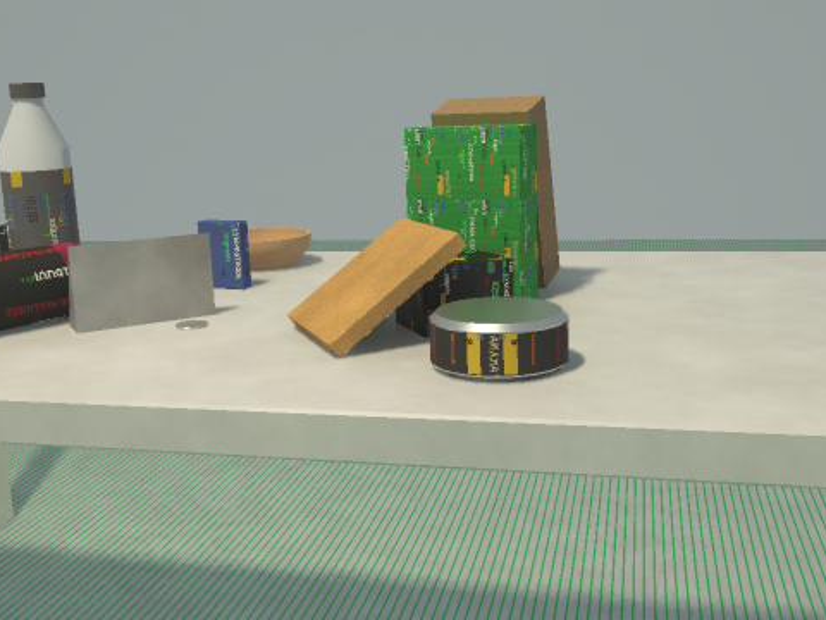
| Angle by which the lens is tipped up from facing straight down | 78 deg |
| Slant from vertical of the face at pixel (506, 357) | 0 deg |
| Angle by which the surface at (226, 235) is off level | 90 deg |
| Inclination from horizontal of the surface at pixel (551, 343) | 90 deg |
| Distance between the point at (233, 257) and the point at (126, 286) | 15 cm |
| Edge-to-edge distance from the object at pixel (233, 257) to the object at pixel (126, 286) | 8 cm |
